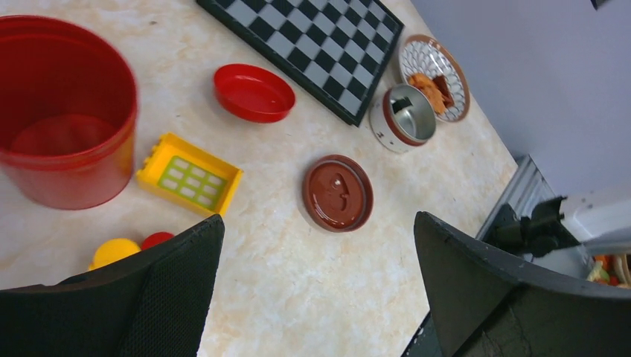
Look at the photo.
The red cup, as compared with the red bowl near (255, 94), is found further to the left in the image.
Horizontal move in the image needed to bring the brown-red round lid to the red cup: left.
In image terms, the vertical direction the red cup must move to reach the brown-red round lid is down.
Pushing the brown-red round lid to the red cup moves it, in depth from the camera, closer
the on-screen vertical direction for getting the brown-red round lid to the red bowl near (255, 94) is up
